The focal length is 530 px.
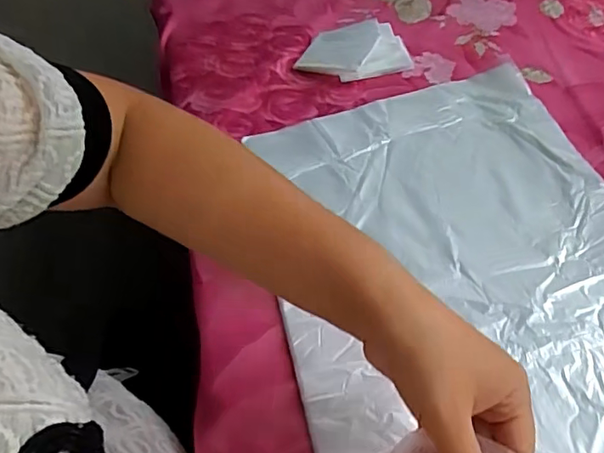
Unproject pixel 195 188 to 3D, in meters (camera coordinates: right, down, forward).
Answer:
(-0.063, -0.024, 0.341)

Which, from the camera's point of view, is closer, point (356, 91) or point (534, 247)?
point (534, 247)

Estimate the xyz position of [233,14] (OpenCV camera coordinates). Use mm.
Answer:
(-87, -275, 706)

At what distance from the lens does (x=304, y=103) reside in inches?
23.14

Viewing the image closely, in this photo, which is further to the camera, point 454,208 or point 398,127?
point 398,127

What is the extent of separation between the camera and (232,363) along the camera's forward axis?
0.405 meters

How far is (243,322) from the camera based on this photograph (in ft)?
1.394

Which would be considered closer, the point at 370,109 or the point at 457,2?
the point at 370,109

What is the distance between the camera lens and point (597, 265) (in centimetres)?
39.8

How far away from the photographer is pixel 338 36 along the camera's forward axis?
0.613 meters

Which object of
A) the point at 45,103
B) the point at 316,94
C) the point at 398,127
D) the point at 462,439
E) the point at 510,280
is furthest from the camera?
the point at 316,94

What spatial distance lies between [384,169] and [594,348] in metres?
0.240

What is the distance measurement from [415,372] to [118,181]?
0.729 ft

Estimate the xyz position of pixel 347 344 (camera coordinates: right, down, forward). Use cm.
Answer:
(3.4, 8.7, 39.5)

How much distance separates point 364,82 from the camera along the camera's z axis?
589mm

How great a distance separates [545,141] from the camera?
48.4 centimetres

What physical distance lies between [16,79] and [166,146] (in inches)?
3.36

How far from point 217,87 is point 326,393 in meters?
0.388

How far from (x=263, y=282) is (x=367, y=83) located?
1.104ft

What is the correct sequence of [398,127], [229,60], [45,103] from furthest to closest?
[229,60]
[398,127]
[45,103]

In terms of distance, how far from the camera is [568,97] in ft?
1.732

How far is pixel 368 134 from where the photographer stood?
20.87 inches

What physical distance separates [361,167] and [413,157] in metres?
0.052
